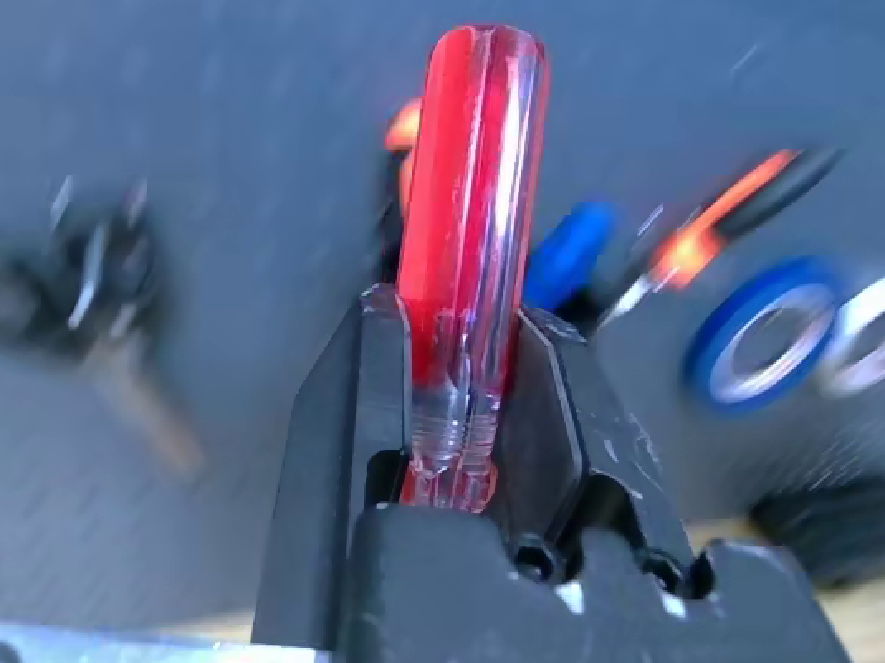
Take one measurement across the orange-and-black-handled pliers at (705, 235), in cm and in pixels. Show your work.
Real size ~ 14.0 cm
Edge pixels: (603, 315), (817, 149)
Apparent size = sqrt((817 - 603)**2 + (315 - 149)**2) = 271 px
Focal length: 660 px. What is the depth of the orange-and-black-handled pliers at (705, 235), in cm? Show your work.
Distance = focal length * real size / apparent size = 660 * 14.0 / 271 = 34.1 cm
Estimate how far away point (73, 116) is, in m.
0.219
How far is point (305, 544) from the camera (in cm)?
6.9
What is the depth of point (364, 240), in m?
0.280
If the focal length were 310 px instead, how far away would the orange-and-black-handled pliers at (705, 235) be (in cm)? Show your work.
Distance = focal length * real size / apparent size = 310 * 14.0 / 271 = 16.0 cm
